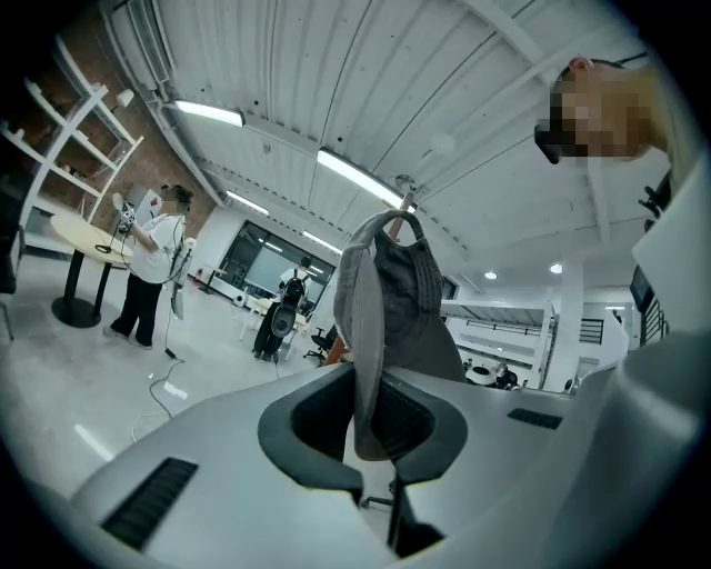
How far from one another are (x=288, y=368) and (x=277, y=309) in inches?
42.17

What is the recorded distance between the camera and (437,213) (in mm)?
2043

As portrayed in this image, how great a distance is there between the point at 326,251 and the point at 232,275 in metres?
3.08

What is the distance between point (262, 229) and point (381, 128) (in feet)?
15.82

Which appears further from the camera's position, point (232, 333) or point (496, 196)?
point (232, 333)

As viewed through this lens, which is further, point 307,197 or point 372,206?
point 307,197

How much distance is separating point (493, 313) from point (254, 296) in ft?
18.58

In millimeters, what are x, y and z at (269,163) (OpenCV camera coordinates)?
(-1459, -2047, 2336)

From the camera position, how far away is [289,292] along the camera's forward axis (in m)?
2.32

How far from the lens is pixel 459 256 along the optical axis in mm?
2365

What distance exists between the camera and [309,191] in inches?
109.90

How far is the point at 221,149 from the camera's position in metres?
2.16

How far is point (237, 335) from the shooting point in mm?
2707

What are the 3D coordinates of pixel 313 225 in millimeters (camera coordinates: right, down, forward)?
(-915, -1307, 3604)

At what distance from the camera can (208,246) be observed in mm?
4112

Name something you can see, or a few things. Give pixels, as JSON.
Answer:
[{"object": "cloth", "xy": [399, 299]}]

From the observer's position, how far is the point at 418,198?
6.389 feet

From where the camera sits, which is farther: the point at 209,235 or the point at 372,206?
the point at 209,235
